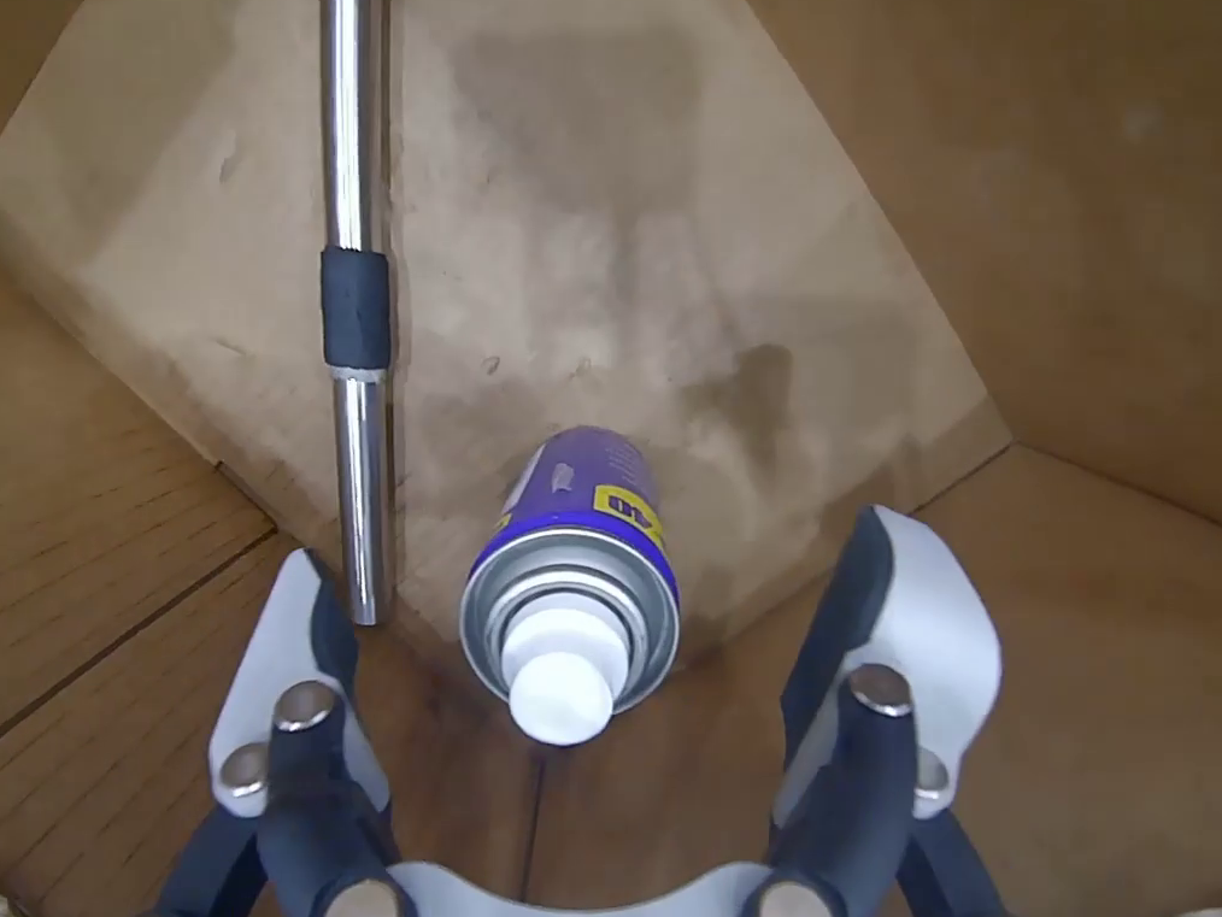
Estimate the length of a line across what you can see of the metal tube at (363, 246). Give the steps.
Actual size: about 1.7 cm
Edges: (325, 246), (388, 246)
Apparent size = 388 - 325 = 63 px
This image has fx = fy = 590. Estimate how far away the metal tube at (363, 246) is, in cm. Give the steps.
Distance from the camera = focal length * actual size / apparent size = 590 * 1.7 / 63 = 15.9 cm
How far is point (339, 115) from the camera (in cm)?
15.3
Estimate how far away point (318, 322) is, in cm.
18.5
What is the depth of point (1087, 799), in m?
0.10
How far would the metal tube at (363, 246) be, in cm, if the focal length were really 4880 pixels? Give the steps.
Distance from the camera = focal length * actual size / apparent size = 4880 * 1.7 / 63 = 131.7 cm
